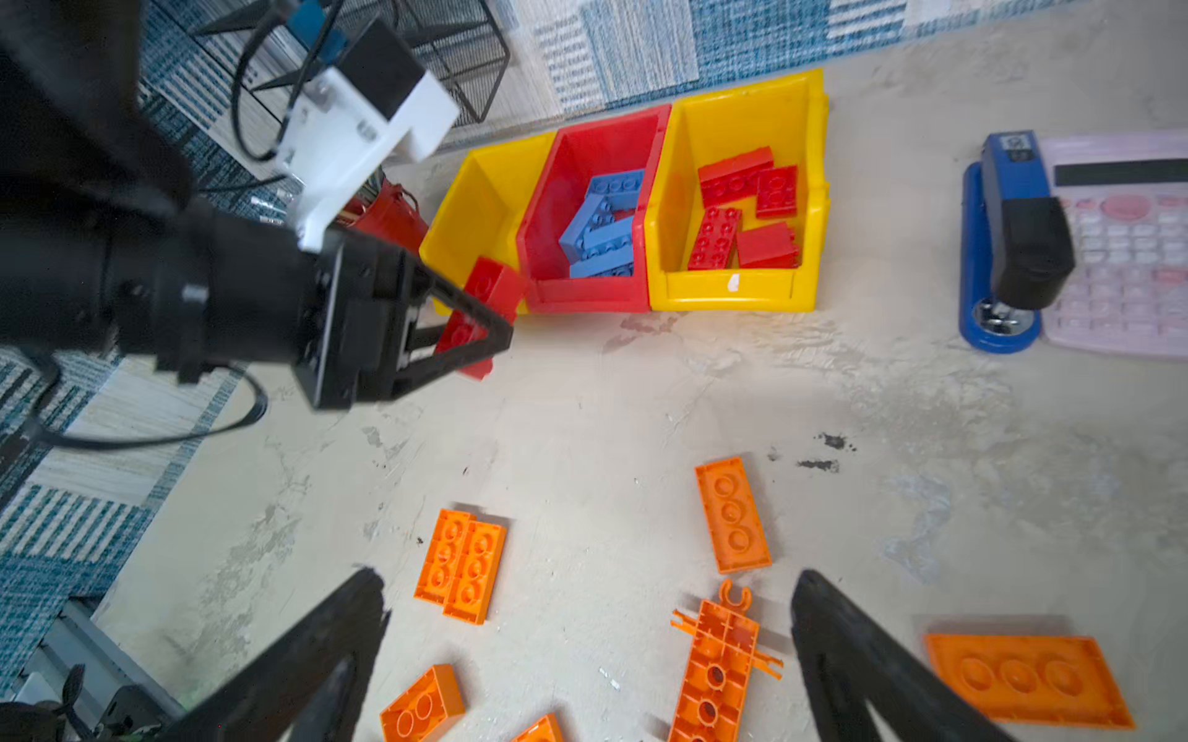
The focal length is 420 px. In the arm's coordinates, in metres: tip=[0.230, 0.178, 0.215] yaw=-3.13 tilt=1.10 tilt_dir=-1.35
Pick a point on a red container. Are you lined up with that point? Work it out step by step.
Red container: pixel (564, 298)
Where the gripper would land if it went straight down: (707, 641)
Gap right in the picture ≈ -0.082 m
Gap up in the picture ≈ 0.249 m
Picture right, in the arm's axes = (cos(yaw), sin(yaw)) = (cos(-3.13), sin(-3.13)) = (-1.000, -0.012)
Picture up, in the arm's axes = (-sin(yaw), cos(yaw)) = (0.012, -1.000)
Move = gap right * picture right + gap up * picture up = -0.082 * (-1.000, -0.012) + 0.249 * (0.012, -1.000) = (0.085, -0.248) m
Goal = tip + move = (0.230, 0.178) + (0.085, -0.248) = (0.315, -0.070) m
Length of the move = sqrt(0.085^2 + (-0.248)^2) = 0.262 m
Lined up (within 0.02 m)? 0.262 >= 0.02, so no
